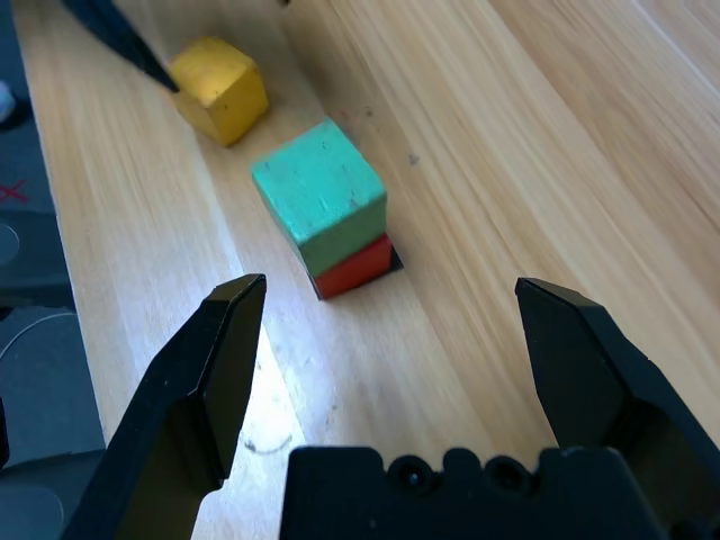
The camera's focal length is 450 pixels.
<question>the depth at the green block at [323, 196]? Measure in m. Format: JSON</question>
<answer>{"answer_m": 0.178}</answer>
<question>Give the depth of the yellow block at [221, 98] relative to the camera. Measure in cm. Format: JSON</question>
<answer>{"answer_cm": 25.3}</answer>
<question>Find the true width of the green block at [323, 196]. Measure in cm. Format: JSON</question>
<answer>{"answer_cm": 4.4}</answer>
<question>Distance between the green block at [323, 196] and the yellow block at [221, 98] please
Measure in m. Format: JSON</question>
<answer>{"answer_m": 0.120}</answer>
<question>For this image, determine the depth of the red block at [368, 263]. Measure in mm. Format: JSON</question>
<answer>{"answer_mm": 223}</answer>
